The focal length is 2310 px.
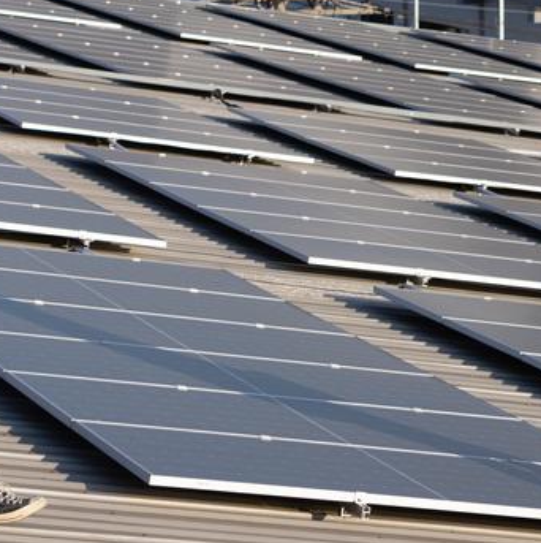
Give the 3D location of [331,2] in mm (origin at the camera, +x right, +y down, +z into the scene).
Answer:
(1212, -5356, 45777)

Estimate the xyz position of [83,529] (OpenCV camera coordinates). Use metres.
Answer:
(-0.72, 0.99, 8.99)

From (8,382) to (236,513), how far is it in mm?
1415

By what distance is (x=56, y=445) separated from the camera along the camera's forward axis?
10.2 metres

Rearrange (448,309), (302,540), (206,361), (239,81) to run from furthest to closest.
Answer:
(239,81), (448,309), (206,361), (302,540)

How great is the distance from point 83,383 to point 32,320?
1084 millimetres

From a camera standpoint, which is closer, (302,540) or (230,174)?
(302,540)

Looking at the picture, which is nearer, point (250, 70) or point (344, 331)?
point (344, 331)

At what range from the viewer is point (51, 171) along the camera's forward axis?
16500 mm

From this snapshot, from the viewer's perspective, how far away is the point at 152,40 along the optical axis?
26.4 meters

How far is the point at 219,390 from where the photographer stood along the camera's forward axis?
1066 cm

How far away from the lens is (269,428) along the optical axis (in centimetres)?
1016

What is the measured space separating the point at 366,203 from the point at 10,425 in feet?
21.3

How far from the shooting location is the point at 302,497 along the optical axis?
31.5ft

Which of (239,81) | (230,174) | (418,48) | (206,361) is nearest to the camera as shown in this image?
(206,361)

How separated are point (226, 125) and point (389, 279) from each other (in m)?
5.37

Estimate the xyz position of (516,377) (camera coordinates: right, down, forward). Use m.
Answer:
(1.36, 0.58, 12.76)

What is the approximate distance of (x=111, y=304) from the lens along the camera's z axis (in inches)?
467

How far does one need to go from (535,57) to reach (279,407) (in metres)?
21.3

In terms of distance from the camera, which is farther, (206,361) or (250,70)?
(250,70)

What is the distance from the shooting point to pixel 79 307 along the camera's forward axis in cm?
1173

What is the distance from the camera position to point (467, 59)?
29.6 meters

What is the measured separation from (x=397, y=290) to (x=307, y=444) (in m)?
3.89
